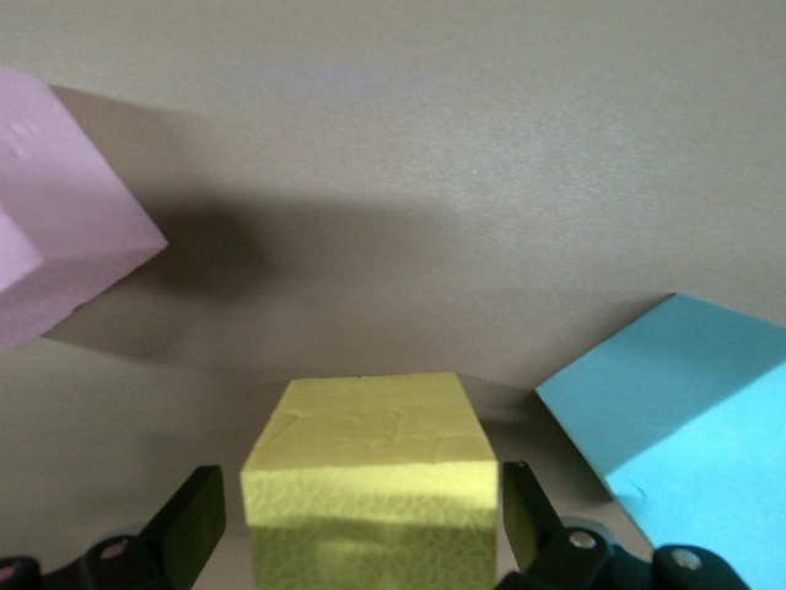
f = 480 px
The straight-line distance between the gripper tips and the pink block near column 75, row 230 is 11.3 cm.
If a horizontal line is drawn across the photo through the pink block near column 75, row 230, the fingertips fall below it.
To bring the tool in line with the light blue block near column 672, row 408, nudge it right.
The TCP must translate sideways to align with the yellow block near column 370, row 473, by 0.4 cm right.
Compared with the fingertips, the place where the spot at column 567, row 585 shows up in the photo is lower.
